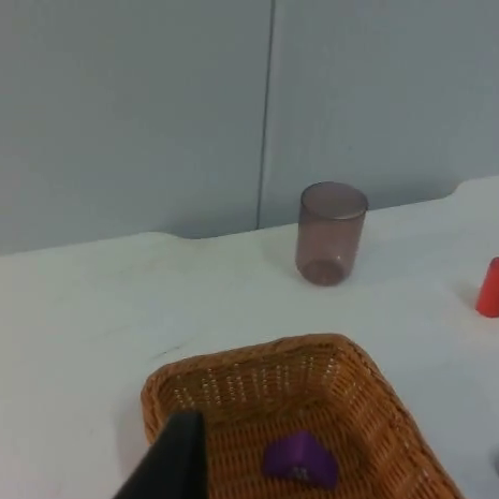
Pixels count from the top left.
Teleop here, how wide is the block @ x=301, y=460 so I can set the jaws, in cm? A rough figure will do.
About 4 cm.
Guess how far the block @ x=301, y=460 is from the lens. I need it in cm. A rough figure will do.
Depth: 52 cm.
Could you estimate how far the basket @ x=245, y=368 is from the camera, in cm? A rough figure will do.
57 cm or so.
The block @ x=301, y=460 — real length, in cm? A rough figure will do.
About 6 cm, I think.
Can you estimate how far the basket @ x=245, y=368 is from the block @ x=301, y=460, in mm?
approx 92 mm
